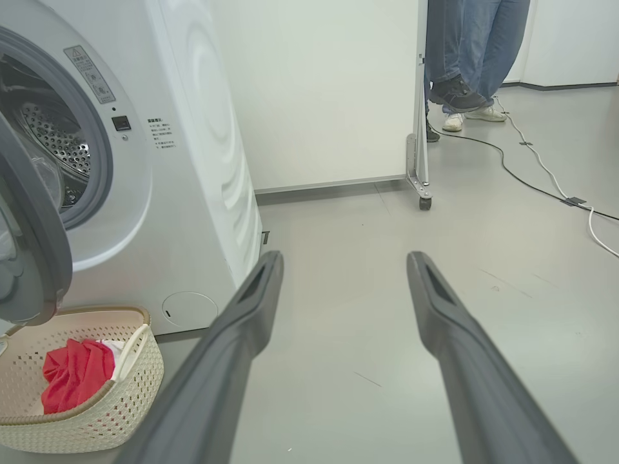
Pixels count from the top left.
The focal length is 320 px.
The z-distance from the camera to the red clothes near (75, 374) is 52.7 cm.
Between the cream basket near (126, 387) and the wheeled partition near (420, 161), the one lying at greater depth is the wheeled partition.
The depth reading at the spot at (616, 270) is 69.7 cm.
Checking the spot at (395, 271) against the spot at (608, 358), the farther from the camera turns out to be the spot at (395, 271).
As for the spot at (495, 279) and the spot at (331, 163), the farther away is the spot at (331, 163).
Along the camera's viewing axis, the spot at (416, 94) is 97.4 cm out.
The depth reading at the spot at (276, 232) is 106.8 cm.
